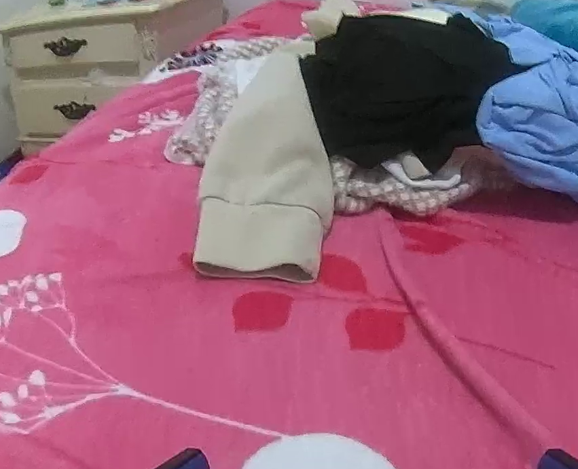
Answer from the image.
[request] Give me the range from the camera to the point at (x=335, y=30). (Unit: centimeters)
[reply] Approximately 58.4 centimeters.
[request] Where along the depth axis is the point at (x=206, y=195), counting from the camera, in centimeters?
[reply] Approximately 45.9 centimeters.
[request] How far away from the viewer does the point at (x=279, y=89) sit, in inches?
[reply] Approximately 20.6 inches.
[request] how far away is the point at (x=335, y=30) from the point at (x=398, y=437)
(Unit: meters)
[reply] Approximately 0.475 meters.
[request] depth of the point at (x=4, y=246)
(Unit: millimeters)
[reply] Approximately 455 millimeters.
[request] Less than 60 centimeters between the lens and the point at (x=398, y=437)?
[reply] Yes.
